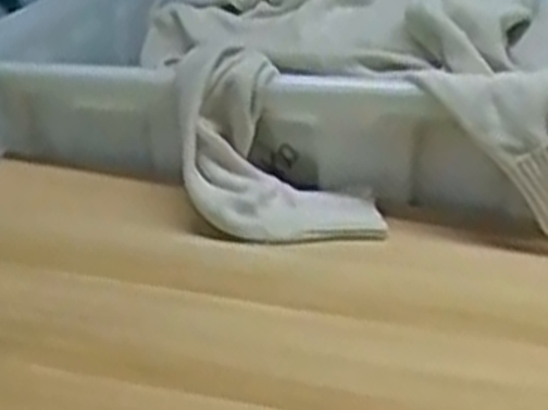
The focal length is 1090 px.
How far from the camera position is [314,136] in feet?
3.45

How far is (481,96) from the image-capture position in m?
0.95

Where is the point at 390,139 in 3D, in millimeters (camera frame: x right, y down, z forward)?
(108, -61, 1045)

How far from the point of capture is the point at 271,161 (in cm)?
108.0

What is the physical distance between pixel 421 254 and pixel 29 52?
59.9 centimetres

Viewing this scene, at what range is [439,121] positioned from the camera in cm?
103.6

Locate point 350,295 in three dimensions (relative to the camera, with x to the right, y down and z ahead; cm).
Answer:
(6.5, 7.8, 94.2)

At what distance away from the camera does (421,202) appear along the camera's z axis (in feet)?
3.48

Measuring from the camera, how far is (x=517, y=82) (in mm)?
953

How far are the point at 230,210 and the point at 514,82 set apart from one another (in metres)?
0.27

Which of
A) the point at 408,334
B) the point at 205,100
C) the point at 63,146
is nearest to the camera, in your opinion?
the point at 408,334

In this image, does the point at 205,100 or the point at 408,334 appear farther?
the point at 205,100

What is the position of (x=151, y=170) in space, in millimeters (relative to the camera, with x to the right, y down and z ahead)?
(-126, -36, 1124)

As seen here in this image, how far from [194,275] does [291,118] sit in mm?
195

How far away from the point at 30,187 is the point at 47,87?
115 mm

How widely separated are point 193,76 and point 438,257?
0.28 m

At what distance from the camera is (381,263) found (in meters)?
0.96

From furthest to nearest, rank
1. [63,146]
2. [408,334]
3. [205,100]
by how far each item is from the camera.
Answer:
[63,146] → [205,100] → [408,334]

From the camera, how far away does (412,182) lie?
1.05 m

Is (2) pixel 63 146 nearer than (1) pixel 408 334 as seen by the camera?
No

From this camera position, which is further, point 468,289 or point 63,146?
point 63,146

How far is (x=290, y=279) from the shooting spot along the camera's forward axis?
950 millimetres

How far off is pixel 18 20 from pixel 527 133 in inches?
26.20
